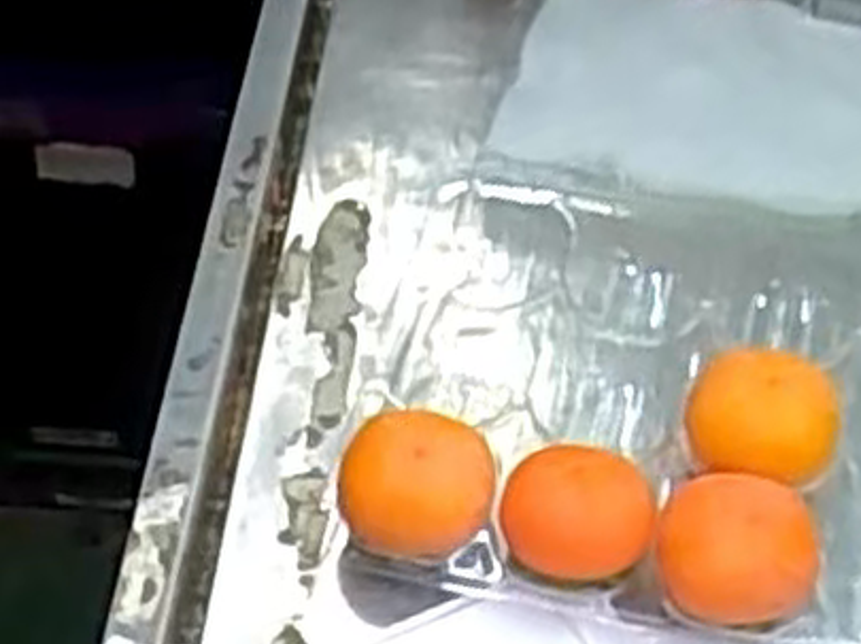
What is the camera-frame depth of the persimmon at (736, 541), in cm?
49.6
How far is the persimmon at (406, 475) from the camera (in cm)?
52.2
